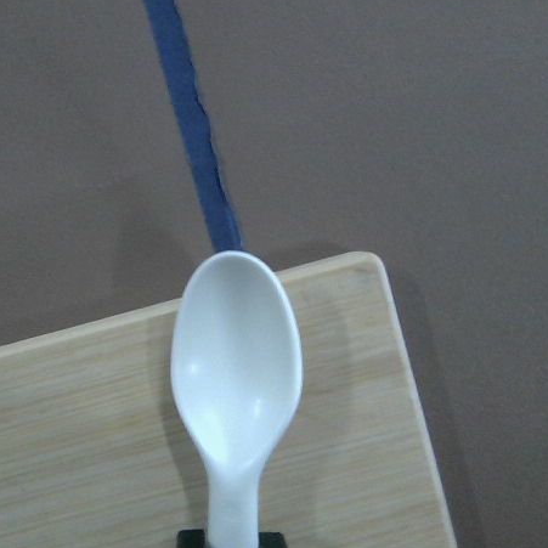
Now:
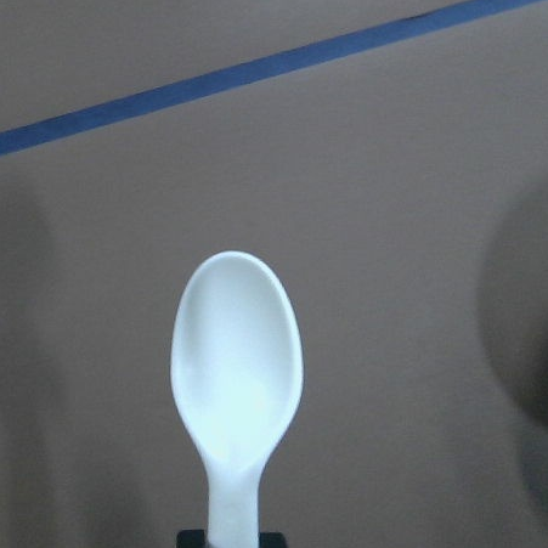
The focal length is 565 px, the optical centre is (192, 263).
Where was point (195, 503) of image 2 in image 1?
out of view
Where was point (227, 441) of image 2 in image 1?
moved
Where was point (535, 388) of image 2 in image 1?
out of view
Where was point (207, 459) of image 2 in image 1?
moved
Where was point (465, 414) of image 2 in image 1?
out of view
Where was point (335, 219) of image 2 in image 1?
out of view
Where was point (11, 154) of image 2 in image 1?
out of view
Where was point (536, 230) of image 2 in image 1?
out of view
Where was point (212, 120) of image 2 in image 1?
out of view
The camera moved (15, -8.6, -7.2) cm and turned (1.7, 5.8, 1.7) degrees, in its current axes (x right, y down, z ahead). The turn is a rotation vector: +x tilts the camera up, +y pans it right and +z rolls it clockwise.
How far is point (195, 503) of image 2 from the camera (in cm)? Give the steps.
Same point in image 1: out of view, so can't triangulate
Depth by eye ≈ 25.8 cm
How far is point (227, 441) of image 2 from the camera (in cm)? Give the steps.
Same point in image 1: it moved, so can't triangulate
Depth by eye ≈ 14.4 cm
